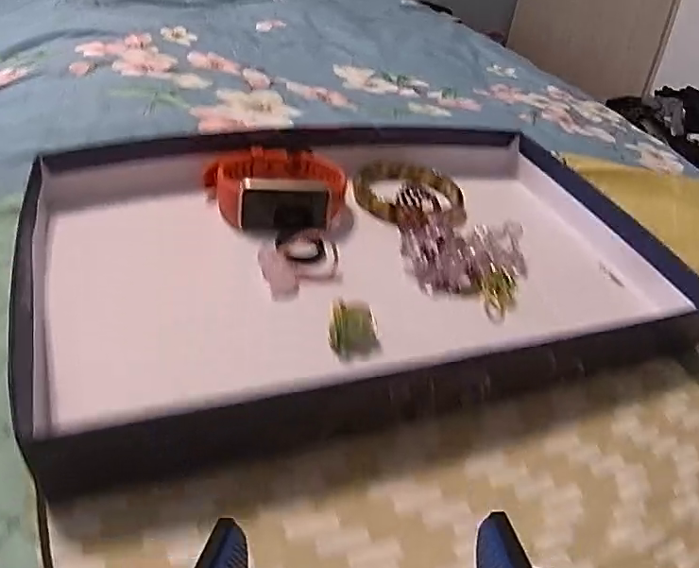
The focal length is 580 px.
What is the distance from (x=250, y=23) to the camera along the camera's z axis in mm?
1109

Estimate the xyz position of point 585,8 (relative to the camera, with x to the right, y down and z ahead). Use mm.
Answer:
(957, -1189, 2105)

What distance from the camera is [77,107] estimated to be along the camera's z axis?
505 millimetres

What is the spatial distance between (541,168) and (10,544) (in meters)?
0.351

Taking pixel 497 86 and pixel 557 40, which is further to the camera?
pixel 557 40

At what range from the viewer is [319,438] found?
178 millimetres

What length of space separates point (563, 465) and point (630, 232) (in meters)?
0.167

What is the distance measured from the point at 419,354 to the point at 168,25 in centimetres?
85.0

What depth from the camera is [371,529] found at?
159mm

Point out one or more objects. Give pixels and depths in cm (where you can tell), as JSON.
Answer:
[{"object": "orange watch", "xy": [275, 194], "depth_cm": 26.9}, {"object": "blue floral duvet", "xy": [128, 47]}, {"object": "brown bangle", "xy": [409, 189]}, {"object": "patterned blanket", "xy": [591, 454], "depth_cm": 19.5}, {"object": "black ring", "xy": [303, 248]}]

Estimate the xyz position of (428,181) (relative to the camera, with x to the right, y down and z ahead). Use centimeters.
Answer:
(4.7, -6.2, 34.5)

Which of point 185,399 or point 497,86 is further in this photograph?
point 497,86

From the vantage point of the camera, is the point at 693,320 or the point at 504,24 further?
the point at 504,24

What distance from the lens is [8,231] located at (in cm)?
25.7

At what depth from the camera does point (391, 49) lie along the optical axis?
1.062 m

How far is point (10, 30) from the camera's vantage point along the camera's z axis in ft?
2.535

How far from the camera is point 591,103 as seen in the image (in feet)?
3.278

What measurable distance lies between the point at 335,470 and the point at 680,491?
13.3 centimetres
